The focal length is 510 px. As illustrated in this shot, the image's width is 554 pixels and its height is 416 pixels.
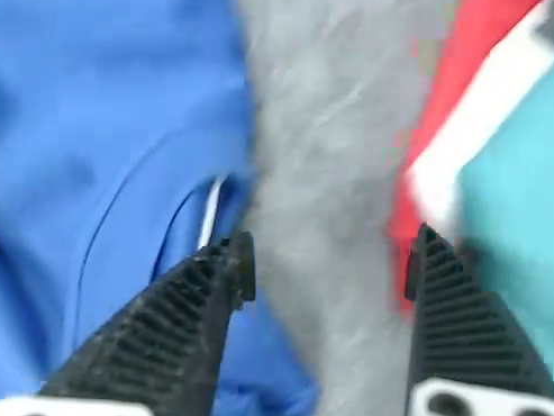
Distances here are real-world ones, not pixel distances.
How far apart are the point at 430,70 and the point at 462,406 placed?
0.474 ft

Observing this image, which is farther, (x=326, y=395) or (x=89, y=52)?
(x=326, y=395)

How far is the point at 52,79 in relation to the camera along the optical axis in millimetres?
171

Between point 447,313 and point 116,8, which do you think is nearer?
point 447,313

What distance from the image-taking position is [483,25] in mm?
181

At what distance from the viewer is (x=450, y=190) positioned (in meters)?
0.169

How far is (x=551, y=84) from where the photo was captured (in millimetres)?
135

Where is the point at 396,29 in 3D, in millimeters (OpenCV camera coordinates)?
(45, -67, 188)

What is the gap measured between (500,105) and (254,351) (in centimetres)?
12.1

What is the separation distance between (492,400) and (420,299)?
3.0cm

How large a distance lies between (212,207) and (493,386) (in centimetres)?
11.2

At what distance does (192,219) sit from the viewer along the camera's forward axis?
0.173 metres

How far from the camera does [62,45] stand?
17.0cm

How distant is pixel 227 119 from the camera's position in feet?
0.594

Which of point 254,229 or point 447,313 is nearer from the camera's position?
point 447,313

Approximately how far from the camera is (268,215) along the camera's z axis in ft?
0.626

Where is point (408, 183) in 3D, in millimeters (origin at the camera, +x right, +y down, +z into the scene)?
(48, -9, 185)

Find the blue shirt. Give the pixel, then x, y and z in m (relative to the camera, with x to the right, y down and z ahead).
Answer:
(80, 105), at (-0.067, -0.035, 0.174)
